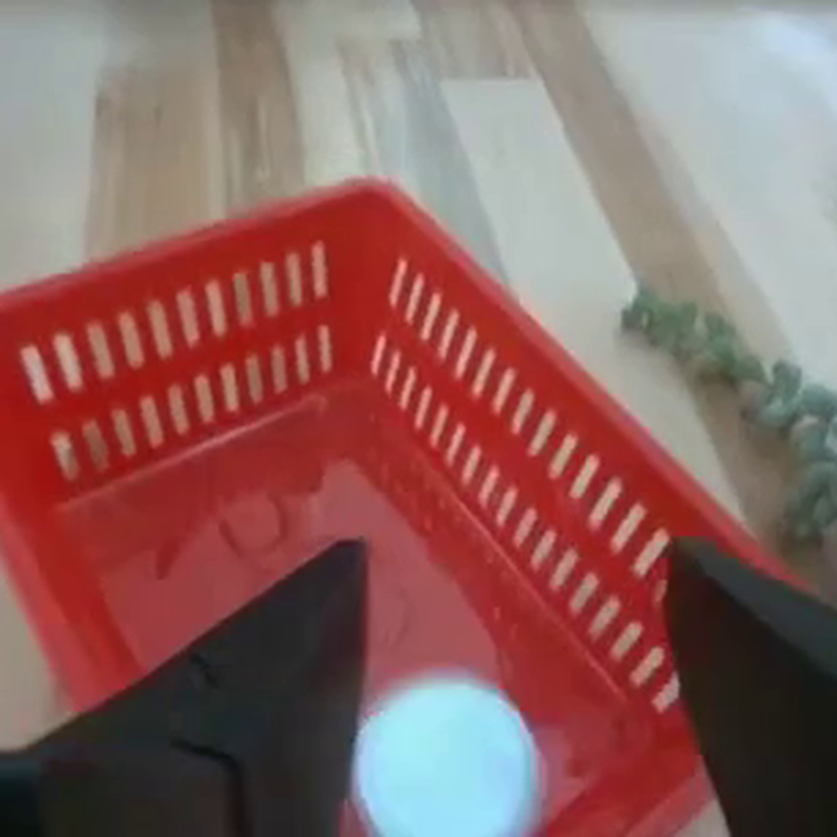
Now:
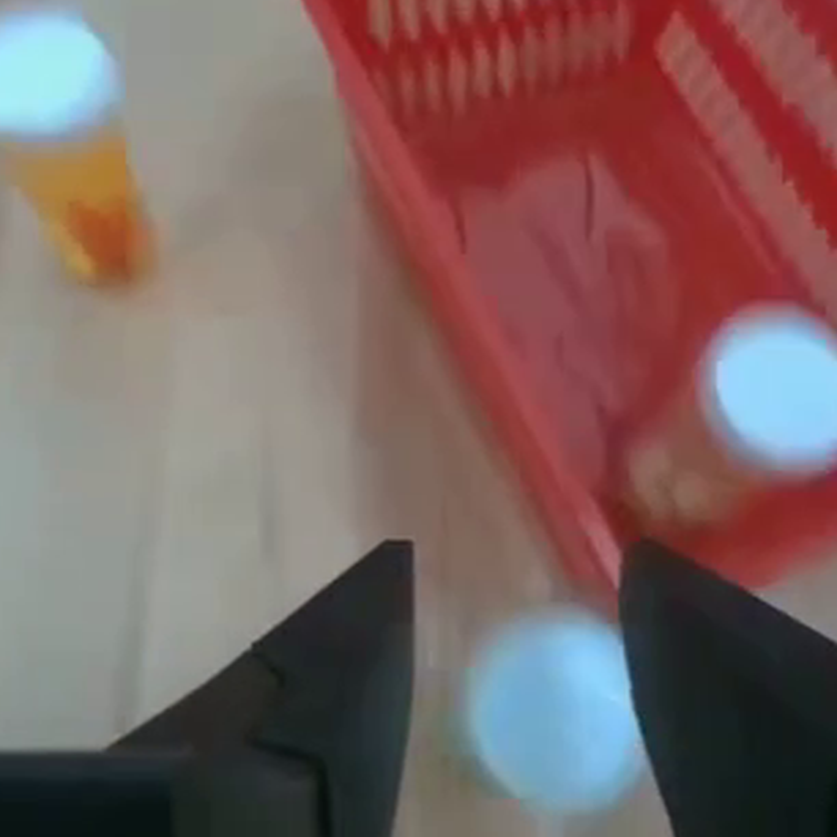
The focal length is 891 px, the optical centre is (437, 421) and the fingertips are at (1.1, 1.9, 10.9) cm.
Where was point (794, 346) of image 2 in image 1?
[460, 698]
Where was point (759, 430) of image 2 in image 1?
[411, 834]
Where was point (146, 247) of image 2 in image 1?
out of view
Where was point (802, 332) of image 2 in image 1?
[470, 679]
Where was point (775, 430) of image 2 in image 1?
[429, 832]
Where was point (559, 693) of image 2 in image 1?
out of view
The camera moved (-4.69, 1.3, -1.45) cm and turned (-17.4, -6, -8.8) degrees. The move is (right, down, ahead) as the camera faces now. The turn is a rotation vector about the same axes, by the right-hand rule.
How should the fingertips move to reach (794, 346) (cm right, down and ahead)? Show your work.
Same point in image 1: (460, 698)
Lens distortion: small
With the camera's turn undone = (460, 698) rotated by (17.4, 6, 8.8) degrees = (530, 428)
Shift in x = 530 - 794 = -264 px
Pixels from centre = 530 - 437 = 93 px
Depth = (focal length * move right - pixels from centre * move ahead) / shift = (891 * (-4.69) - 93 * (-1.45)) / (-264) = (-4178.79 - (-134.85)) / (-264) = -4043.94 / (-264) = 15.3 cm
Right of the camera = (x - centre x) * depth / focal length = (794 - 437) * 15.3 / 891 = 6.1 cm
Down from the camera = (y - centre y) * depth / focal length = (346 - 421) * 15.3 / 891 = -1.3 cm
From the fingertips = (right, down, depth) - fingertips = (6.1, -1.3, 15.3) - (1.1, 1.9, 10.9) = (5.0, -3.2, 4.4) cm
If I closed now, would that point be between the fingertips? no
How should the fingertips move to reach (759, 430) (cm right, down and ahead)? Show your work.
Same point in image 1: (411, 834)
Lens distortion: small
With the camera's turn undone = (411, 834) rotated by (17.4, 6, 8.8) degrees = (465, 537)
Shift in x = 465 - 759 = -294 px
Pixels from centre = 465 - 437 = 28 px
Depth = (focal length * move right - pixels from centre * move ahead) / shift = (891 * (-4.69) - 28 * (-1.45)) / (-294) = (-4178.79 - (-40.6)) / (-294) = -4138.19 / (-294) = 14.1 cm
Right of the camera = (x - centre x) * depth / focal length = (759 - 437) * 14.1 / 891 = 5.1 cm
Down from the camera = (y - centre y) * depth / focal length = (430 - 421) * 14.1 / 891 = 0.1 cm
From the fingertips = (right, down, depth) - fingertips = (5.1, 0.1, 14.1) - (1.1, 1.9, 10.9) = (4.0, -1.8, 3.2) cm
If I closed now, would that point be between the fingertips? no
